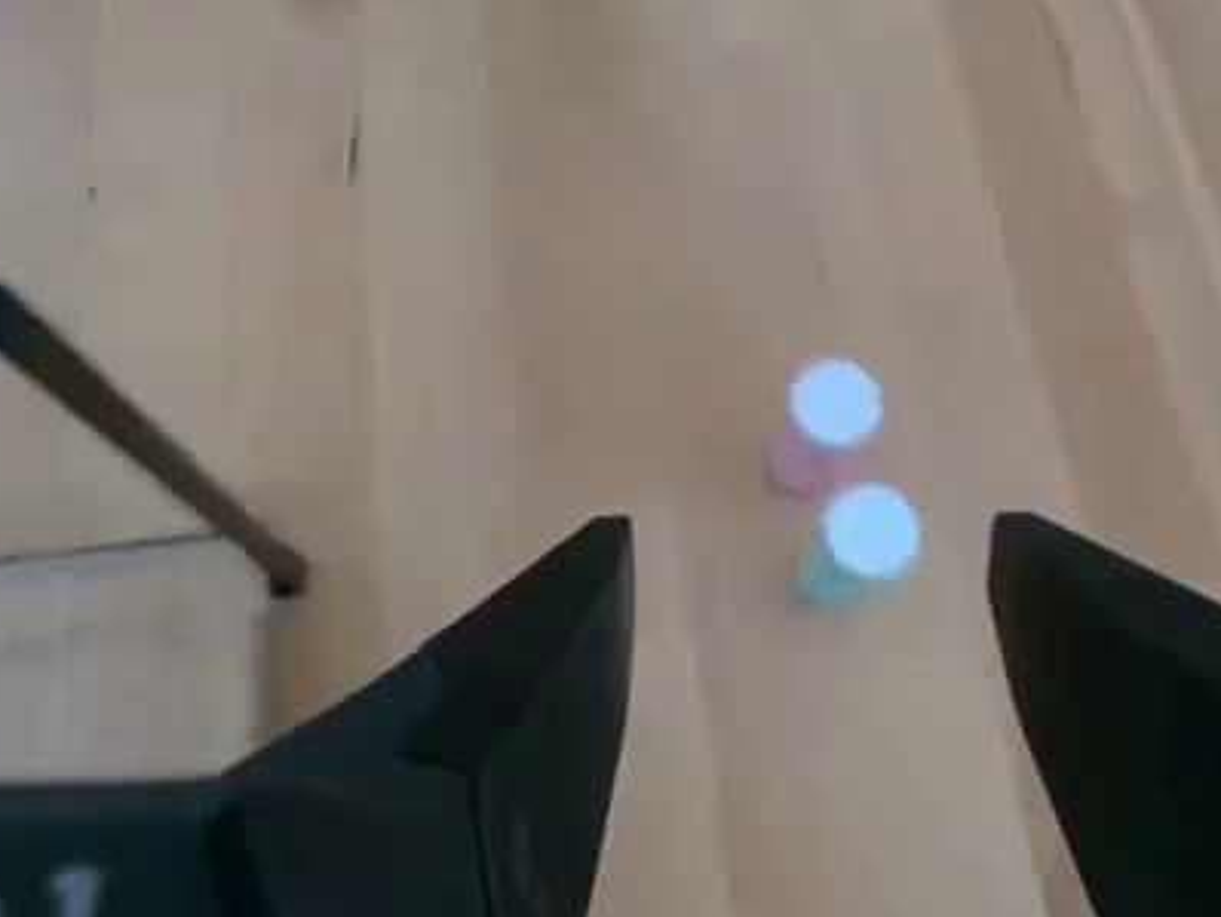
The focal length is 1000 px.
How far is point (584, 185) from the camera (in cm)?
37.2
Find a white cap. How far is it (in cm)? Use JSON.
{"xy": [869, 513], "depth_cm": 27.3}
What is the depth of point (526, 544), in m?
0.32
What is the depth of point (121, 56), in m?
0.37
